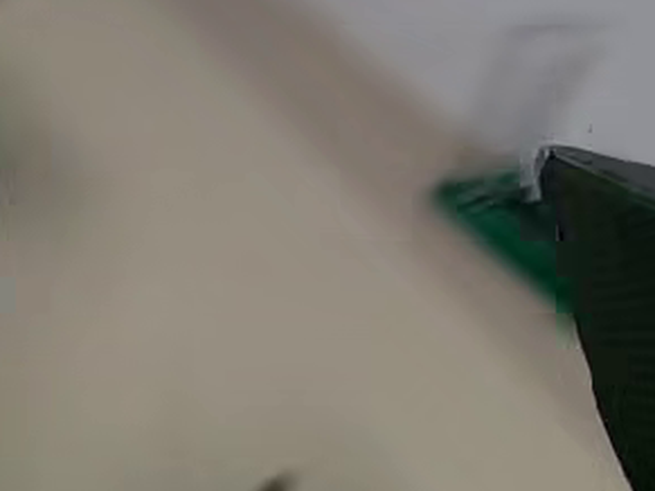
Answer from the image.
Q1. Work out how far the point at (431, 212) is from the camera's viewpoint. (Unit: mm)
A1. The camera is 758 millimeters from the point at (431, 212).

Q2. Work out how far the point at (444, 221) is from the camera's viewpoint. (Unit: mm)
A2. The camera is 750 millimeters from the point at (444, 221).

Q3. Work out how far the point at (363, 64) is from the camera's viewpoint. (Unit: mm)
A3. The camera is 853 millimeters from the point at (363, 64).

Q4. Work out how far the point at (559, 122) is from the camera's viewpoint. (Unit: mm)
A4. The camera is 745 millimeters from the point at (559, 122).

